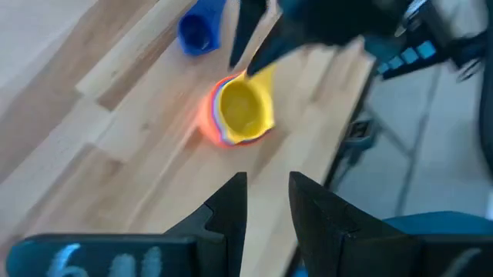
| fingertip-to-blue cup lateral offset | 7.6 centimetres to the left. |
| remaining stroke from the gripper tips to the blue cup | 26.4 centimetres. |
